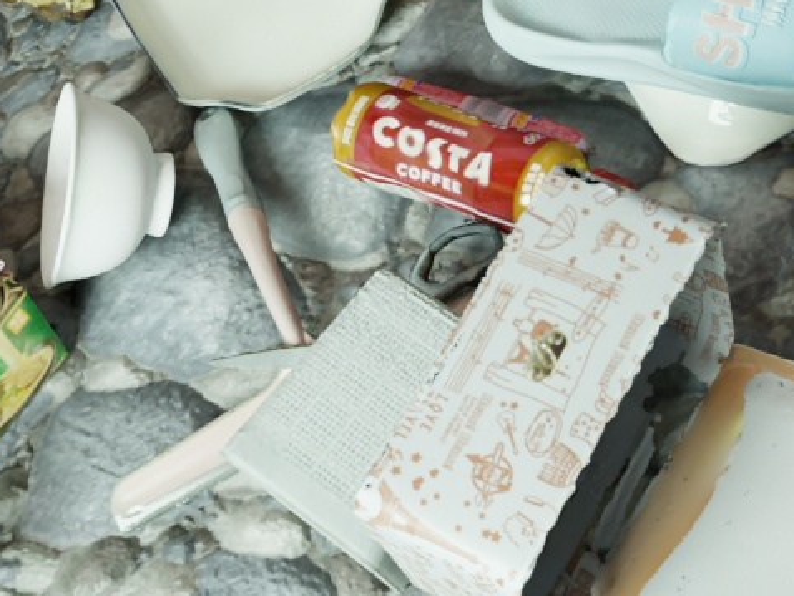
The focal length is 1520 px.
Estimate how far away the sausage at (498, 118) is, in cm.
87.0
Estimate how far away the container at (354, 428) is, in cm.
71.1
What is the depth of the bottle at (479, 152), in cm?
82.1
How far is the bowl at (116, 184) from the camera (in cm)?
88.3
